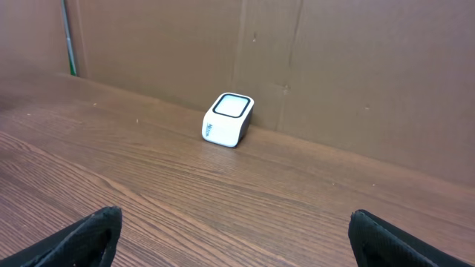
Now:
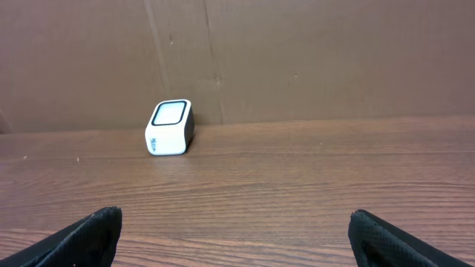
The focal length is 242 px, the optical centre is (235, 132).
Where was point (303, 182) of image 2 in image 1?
[347, 218]
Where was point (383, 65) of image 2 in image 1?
[472, 126]
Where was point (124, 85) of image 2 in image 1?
[196, 67]
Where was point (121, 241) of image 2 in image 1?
[160, 209]
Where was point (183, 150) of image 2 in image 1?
[234, 145]
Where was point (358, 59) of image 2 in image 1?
[444, 112]
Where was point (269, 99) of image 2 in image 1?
[331, 123]
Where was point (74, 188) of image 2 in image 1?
[130, 146]
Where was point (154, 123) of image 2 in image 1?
[214, 110]
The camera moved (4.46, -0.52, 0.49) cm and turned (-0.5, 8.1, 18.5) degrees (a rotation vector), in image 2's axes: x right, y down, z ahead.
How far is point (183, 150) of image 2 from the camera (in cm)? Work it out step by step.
In image 1: (234, 145)
Lens distortion: small
With the camera's turn undone = (234, 145) rotated by (0.5, -8.1, -18.5) degrees = (204, 148)
Shift in x = 204 - 183 = 21 px
Pixels from centre = 204 - 235 = -31 px
Depth = (focal length * move right - pixels from centre * move ahead) / shift = (242 * 4.46 - (-31) * 0.49) / 21 = (1079.32 - (-15.19)) / 21 = 1094.51 / 21 = 52.1 cm
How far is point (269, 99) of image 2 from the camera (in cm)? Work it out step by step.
In image 1: (331, 123)
Lens distortion: small
With the camera's turn undone = (331, 123) rotated by (0.5, -8.1, -18.5) degrees = (286, 98)
Shift in x = 286 - 269 = 17 px
Pixels from centre = 286 - 235 = 51 px
Depth = (focal length * move right - pixels from centre * move ahead) / shift = (242 * 4.46 - 51 * 0.49) / 17 = (1079.32 - 24.99) / 17 = 1054.33 / 17 = 62.0 cm
